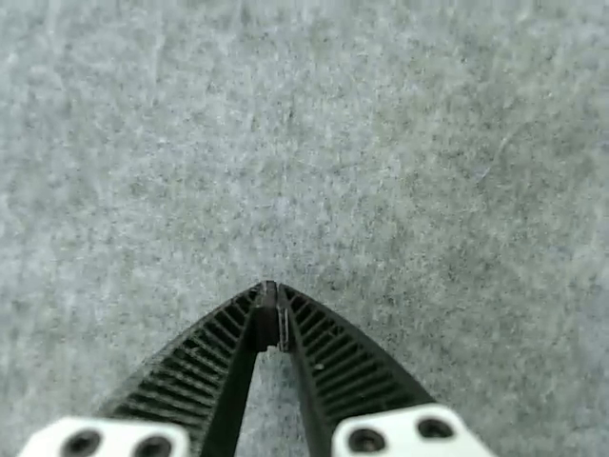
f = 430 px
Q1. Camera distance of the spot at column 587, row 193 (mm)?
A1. ~148 millimeters

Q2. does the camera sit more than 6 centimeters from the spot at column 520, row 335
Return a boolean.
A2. true

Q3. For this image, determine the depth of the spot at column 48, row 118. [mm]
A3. ~158 millimeters

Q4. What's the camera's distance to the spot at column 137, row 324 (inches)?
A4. ~6 inches

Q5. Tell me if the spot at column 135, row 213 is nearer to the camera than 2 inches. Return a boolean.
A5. false

